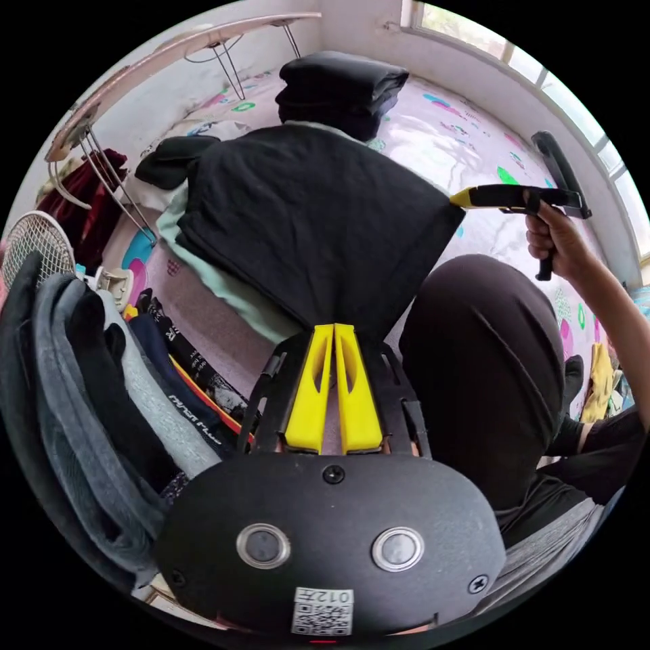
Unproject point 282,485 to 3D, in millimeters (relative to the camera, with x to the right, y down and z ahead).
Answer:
(-13, 44, 43)

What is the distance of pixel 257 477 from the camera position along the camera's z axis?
4.4 cm

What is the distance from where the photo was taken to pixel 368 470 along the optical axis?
4.6cm

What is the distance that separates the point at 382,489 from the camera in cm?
4.1

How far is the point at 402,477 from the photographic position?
4.3 cm

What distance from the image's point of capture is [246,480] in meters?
0.043

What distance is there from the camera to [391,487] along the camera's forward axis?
4.1 cm

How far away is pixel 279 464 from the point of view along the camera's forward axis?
4.8 centimetres

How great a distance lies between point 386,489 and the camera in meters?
0.041

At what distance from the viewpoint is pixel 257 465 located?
0.047 m
